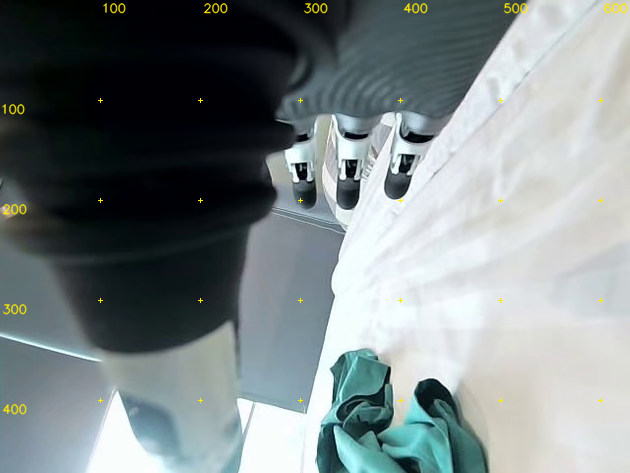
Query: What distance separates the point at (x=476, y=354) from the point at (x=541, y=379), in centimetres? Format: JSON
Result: {"value_cm": 7.6}
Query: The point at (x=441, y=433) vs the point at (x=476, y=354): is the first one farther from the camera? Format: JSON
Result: {"value": false}
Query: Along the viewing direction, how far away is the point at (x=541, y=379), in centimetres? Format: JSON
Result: {"value_cm": 20.4}
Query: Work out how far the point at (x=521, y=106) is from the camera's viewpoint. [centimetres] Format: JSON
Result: {"value_cm": 31.7}
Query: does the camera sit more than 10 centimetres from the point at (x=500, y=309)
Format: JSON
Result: {"value": true}
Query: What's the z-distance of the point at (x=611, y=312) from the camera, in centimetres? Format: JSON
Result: {"value_cm": 16.8}
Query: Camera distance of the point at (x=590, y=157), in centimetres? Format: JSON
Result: {"value_cm": 21.0}
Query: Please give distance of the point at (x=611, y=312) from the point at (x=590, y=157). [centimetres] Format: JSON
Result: {"value_cm": 11.3}
